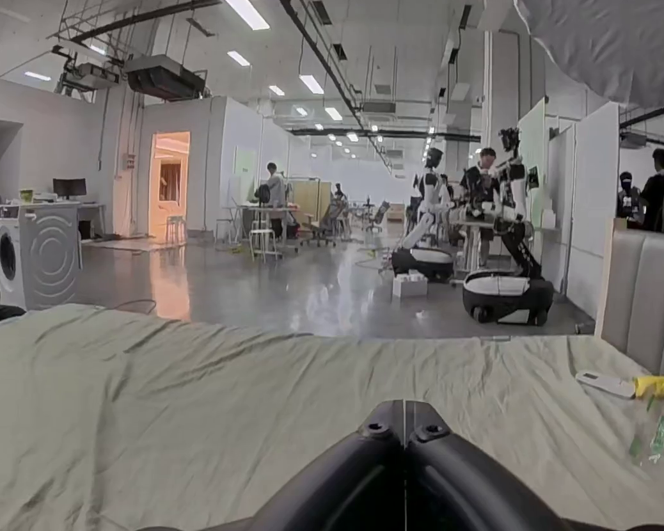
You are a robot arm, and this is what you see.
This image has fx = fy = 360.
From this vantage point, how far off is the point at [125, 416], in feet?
1.9 ft
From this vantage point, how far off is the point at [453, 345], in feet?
3.2 ft
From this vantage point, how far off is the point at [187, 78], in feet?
21.4 ft
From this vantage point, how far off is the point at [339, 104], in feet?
24.4 ft
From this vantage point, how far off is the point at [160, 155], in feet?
24.0 ft
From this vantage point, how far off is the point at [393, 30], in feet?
20.7 ft
